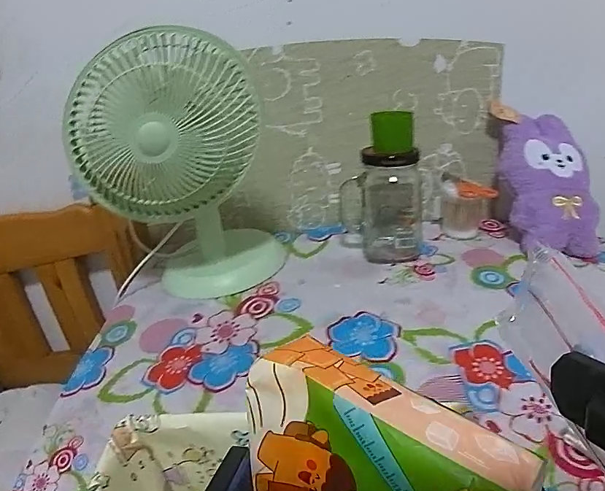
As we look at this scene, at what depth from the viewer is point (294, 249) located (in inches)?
25.24

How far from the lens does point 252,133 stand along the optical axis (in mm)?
462

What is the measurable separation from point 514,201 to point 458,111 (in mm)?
160

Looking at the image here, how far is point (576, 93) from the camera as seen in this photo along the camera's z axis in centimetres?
58.8

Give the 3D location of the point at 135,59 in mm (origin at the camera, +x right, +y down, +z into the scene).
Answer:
(-169, -190, 401)

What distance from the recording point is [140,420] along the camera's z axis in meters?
0.227

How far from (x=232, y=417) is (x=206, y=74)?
0.327m

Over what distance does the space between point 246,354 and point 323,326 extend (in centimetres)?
8.6

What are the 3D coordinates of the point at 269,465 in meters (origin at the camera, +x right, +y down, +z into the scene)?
(-0.010, 0.055, 0.104)

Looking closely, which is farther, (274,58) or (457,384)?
(274,58)

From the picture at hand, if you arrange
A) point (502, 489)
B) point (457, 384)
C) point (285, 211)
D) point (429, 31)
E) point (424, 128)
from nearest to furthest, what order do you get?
1. point (502, 489)
2. point (457, 384)
3. point (429, 31)
4. point (424, 128)
5. point (285, 211)

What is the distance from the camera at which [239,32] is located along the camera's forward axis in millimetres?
594

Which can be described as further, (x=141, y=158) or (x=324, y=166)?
(x=324, y=166)

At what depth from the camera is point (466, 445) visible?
7.9 cm

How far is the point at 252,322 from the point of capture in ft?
1.600

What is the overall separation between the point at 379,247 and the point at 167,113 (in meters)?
0.304

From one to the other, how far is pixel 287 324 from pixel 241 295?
0.312ft

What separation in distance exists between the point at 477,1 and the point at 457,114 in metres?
0.182

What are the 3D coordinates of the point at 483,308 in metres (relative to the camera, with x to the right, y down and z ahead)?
(0.193, 0.064, 0.449)

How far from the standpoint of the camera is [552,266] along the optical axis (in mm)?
118

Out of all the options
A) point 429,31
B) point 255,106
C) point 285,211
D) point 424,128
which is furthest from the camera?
point 285,211

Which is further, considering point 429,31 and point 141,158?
point 429,31

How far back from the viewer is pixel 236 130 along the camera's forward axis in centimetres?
44.9
